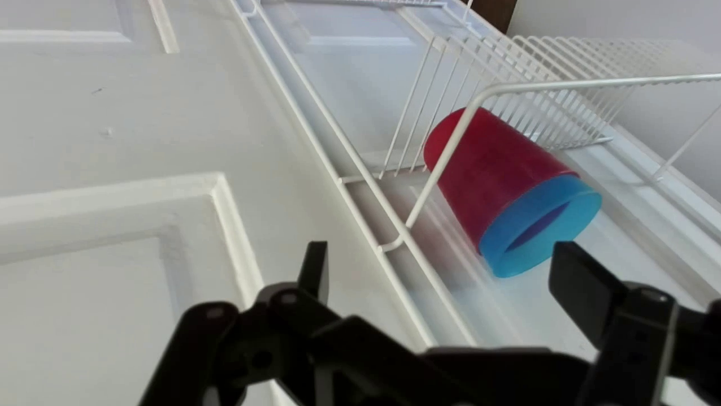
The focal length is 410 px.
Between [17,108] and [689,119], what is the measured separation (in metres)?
1.112

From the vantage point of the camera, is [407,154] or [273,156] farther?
[407,154]

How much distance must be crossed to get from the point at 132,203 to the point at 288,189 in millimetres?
97

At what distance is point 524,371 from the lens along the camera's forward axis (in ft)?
0.290

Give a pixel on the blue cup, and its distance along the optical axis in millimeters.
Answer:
(522,216), 223 millimeters

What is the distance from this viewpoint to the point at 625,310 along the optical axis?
104mm

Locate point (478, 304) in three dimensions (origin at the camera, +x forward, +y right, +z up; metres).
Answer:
(0.262, 0.075, -0.064)

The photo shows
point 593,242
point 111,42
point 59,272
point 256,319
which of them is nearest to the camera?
point 256,319

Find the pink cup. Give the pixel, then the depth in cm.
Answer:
[490,160], 24.1 cm

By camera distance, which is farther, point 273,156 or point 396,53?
point 396,53

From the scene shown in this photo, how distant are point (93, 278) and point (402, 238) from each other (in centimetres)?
17.1

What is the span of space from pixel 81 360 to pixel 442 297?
0.184 metres

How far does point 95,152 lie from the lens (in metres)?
0.272

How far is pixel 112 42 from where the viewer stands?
367 millimetres

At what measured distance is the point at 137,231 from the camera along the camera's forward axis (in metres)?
0.245

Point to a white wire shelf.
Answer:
[563,85]

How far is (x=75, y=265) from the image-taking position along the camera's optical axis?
22.0 cm

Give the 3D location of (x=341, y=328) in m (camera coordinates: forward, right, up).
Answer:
(0.093, -0.004, -0.028)

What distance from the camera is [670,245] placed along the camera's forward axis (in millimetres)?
345

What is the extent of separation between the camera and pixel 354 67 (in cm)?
44.0
